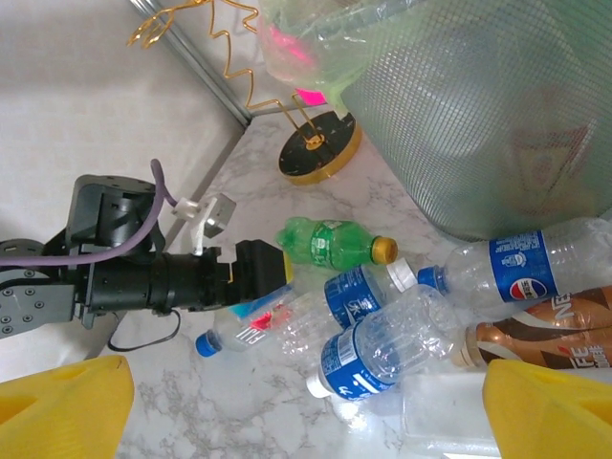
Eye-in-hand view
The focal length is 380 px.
Which sits in front relative to the camera, point (168, 412) or the brown-labelled bottle at (545, 338)?

brown-labelled bottle at (545, 338)

So which is further, point (437, 260) or point (91, 44)?

point (91, 44)

What's the 3D distance point (477, 388) to the brown-labelled bottle at (545, 338)? Use cm. Digits only.

6.1

Let me know the depth of point (237, 60). Use cm. Digits only.

77.1

Depth to point (295, 275), please. Use cm. Digits only.

51.6

What's the camera depth reading for point (471, 126)? Use cm. Digits only.

24.9

distance camera point (477, 388)
Use cm. Digits only.

28.0

